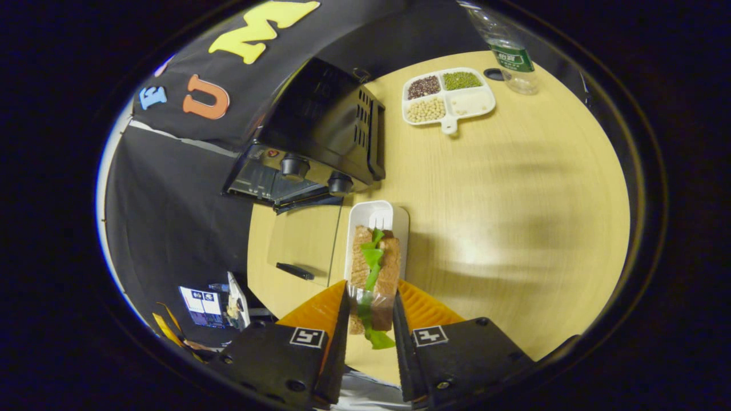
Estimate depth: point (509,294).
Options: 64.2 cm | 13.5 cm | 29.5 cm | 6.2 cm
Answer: 13.5 cm
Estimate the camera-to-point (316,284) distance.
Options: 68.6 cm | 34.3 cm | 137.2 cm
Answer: 34.3 cm
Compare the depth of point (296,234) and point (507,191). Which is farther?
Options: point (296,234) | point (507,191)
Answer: point (296,234)
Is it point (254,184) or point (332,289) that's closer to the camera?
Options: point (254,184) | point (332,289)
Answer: point (332,289)
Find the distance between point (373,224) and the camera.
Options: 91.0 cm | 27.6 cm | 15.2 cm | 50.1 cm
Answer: 27.6 cm
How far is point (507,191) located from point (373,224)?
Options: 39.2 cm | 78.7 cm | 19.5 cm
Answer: 19.5 cm
